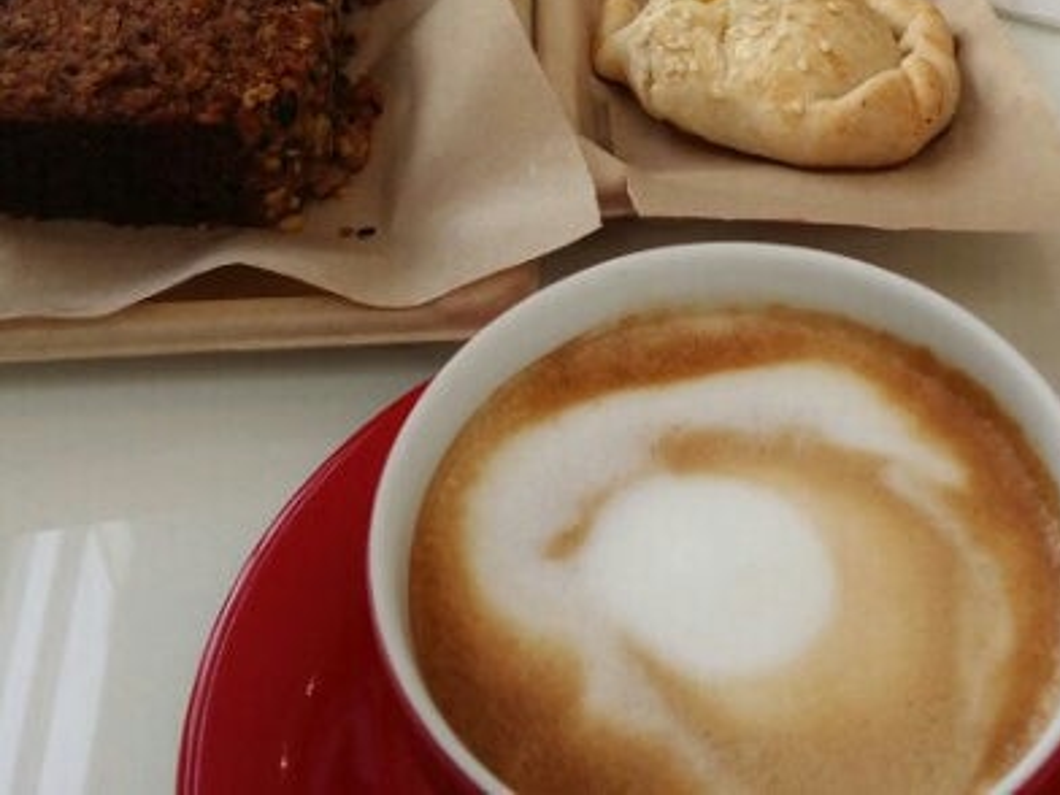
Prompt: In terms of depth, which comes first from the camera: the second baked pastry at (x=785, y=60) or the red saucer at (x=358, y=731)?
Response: the red saucer

